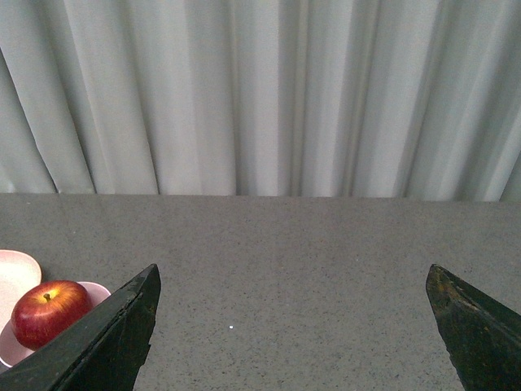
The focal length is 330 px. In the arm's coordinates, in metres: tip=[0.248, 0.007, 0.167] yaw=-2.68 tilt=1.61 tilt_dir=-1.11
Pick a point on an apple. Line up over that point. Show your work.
Apple: at (53, 305)
Where the gripper would land: below the image
Gap right in the image ≈ -0.241 m
Gap up in the image ≈ 0.179 m
Image right, in the arm's axes = (cos(yaw), sin(yaw)) = (cos(-2.68), sin(-2.68)) = (-0.895, -0.445)
Image up, in the arm's axes = (-sin(yaw), cos(yaw)) = (0.445, -0.895)
Move = gap right × image right + gap up × image up = -0.241 × (-0.895, -0.445) + 0.179 × (0.445, -0.895) = (0.295, -0.053) m
Target = tip + move = (0.248, 0.007) + (0.295, -0.053) = (0.543, -0.046) m
Distance to move = √(0.295² + (-0.053)²) = 0.300 m
Lined up before moving (within 0.02 m)? 0.300 ≥ 0.02, so no
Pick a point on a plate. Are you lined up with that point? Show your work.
Plate: at (13, 352)
Where the gripper would land: below the image
Gap right in the image ≈ -0.295 m
Gap up in the image ≈ 0.162 m
Image right, in the arm's axes = (cos(yaw), sin(yaw)) = (cos(-2.68), sin(-2.68)) = (-0.895, -0.445)
Image up, in the arm's axes = (-sin(yaw), cos(yaw)) = (0.445, -0.895)
Move = gap right × image right + gap up × image up = -0.295 × (-0.895, -0.445) + 0.162 × (0.445, -0.895) = (0.336, -0.014) m
Target = tip + move = (0.248, 0.007) + (0.336, -0.014) = (0.584, -0.007) m
Distance to move = √(0.336² + (-0.014)²) = 0.336 m
Lined up (within 0.02 m)? 0.336 ≥ 0.02, so no
